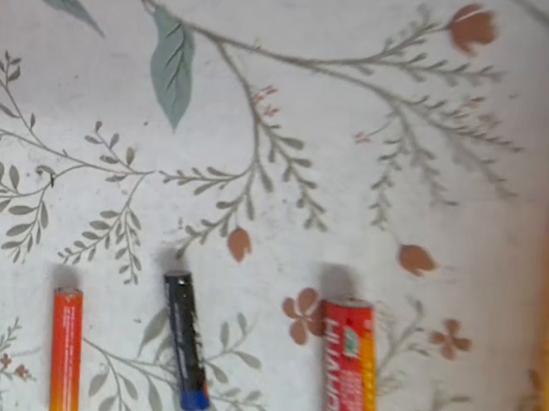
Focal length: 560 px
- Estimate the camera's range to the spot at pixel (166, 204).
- 20.1 cm from the camera.
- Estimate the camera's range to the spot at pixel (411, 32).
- 22.0 cm from the camera.
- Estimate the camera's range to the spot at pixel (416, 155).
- 22.4 cm from the camera.
